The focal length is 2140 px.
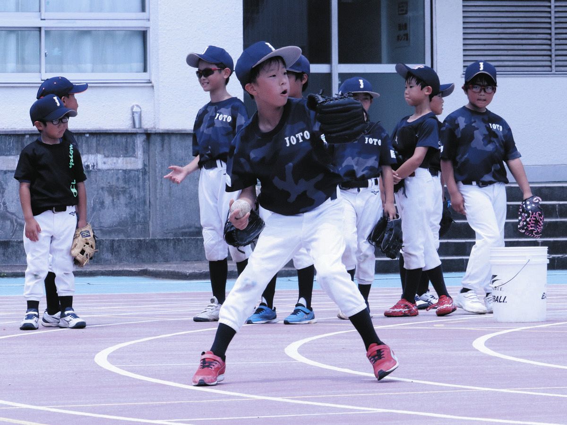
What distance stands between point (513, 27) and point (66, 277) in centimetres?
2291

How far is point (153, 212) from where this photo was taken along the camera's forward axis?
115 feet

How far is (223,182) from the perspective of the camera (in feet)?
61.8

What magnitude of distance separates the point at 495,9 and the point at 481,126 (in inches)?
795

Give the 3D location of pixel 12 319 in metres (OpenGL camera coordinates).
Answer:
(-2.59, -1.02, -20.48)

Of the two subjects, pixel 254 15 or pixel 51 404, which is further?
pixel 254 15

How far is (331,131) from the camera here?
12.5 metres

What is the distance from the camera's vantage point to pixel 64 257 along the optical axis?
18219 mm

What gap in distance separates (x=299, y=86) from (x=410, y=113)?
74.3 ft

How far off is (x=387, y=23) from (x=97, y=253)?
9.50m

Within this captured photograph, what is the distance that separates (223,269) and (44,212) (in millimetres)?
2089

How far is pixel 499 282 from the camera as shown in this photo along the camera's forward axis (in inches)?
725

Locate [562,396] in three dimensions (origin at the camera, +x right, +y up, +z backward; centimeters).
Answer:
(142, -94, -1092)

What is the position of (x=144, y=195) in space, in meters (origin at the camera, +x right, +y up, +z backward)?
(-2.27, 0.29, -35.12)

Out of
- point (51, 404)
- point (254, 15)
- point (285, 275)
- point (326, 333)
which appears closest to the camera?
point (51, 404)

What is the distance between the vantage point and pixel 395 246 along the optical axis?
18.3 meters

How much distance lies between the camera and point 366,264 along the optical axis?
19.0 m

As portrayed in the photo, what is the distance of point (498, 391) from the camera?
11.3m

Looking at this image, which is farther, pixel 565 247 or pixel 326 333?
pixel 565 247

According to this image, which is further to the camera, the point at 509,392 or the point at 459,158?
the point at 459,158

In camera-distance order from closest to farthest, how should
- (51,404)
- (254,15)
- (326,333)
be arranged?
1. (51,404)
2. (326,333)
3. (254,15)

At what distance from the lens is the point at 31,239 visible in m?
18.0

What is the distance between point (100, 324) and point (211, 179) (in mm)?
1702
